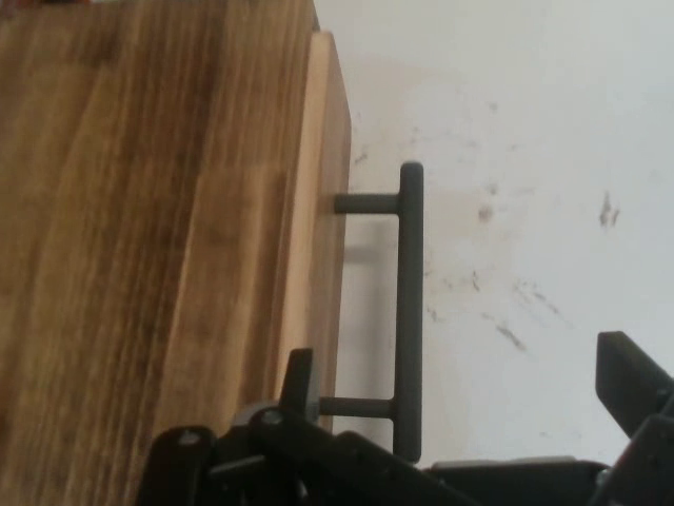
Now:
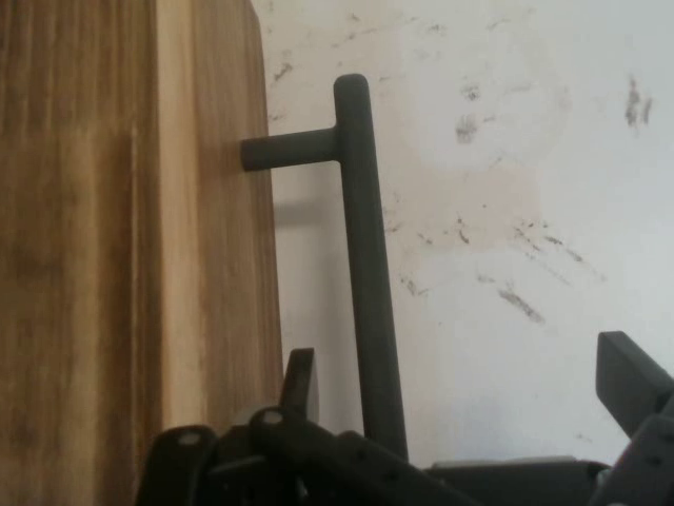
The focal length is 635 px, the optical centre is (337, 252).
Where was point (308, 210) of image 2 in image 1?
[366, 254]
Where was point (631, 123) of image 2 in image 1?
[603, 224]
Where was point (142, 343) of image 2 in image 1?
[278, 289]
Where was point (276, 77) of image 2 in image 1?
[356, 161]
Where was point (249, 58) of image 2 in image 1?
[344, 145]
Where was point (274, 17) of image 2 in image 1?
[360, 122]
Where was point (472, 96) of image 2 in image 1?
[492, 192]
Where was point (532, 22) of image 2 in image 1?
[540, 148]
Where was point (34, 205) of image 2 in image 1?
[225, 205]
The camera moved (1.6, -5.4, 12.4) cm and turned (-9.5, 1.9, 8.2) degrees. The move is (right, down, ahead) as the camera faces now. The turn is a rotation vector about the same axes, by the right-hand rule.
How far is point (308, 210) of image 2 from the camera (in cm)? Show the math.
Match in image 1: (366, 254)
Lens distortion: small
Without the rotation = (366, 254) rotated by (9.5, -1.9, -8.2) degrees = (338, 145)
Parallax in y = 145 − 210 = -65 px
Pixels from centre = 145 − 252 = -107 px
Depth = (focal length × move down − pixels from centre × move ahead) ÷ parallax = (635 × (-5.4) − (-107) × 12.4) ÷ (-65) = (-3429 − (-1326.8)) ÷ (-65) = -2102.2 ÷ (-65) = 32.3 cm
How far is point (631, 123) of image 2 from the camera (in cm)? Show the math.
Match in image 1: (603, 224)
Lens distortion: small
Without the rotation = (603, 224) rotated by (9.5, -1.9, -8.2) degrees = (571, 81)
Parallax in x = 571 − 631 = -60 px
Pixels from centre = 571 − 337 = 234 px
Depth = (focal length × move right − pixels from centre × move ahead) ÷ parallax = (635 × 1.6 − 234 × 12.4) ÷ (-60) = (1016 − 2901.6) ÷ (-60) = -1885.6 ÷ (-60) = 31.4 cm
